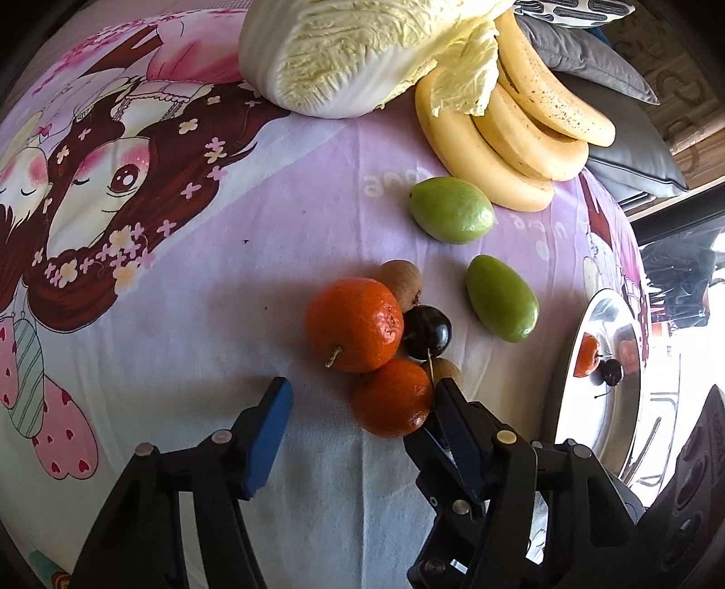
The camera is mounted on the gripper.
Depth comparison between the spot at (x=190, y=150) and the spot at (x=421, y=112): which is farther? The spot at (x=421, y=112).
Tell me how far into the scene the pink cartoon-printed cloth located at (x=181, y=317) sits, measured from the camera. ~108 mm.
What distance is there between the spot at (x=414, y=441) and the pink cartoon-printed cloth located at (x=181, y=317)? ~121 mm.
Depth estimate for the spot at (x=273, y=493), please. ~107 mm.
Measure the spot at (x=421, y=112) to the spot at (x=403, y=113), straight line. ~34 mm.
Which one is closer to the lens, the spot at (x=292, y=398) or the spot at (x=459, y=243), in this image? The spot at (x=292, y=398).
